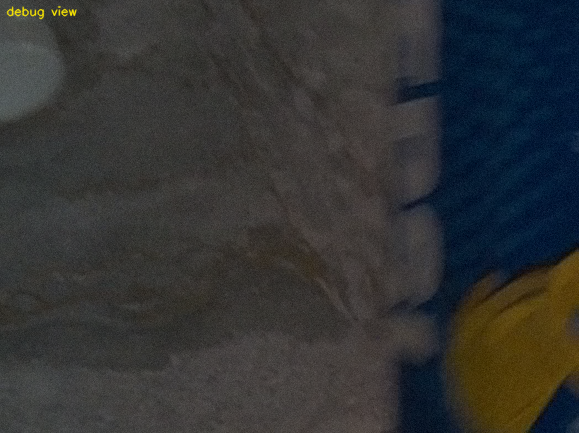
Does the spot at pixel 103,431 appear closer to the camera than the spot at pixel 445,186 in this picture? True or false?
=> false
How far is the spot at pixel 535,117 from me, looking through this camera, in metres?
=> 0.079
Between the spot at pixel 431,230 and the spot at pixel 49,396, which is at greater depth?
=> spot at pixel 49,396
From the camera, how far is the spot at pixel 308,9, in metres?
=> 0.397
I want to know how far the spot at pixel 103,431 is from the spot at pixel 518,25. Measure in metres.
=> 0.218
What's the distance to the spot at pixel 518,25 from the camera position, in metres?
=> 0.080
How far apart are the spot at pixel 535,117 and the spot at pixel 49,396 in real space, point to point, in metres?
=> 0.222
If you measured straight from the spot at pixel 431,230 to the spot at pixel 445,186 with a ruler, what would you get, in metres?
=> 0.005
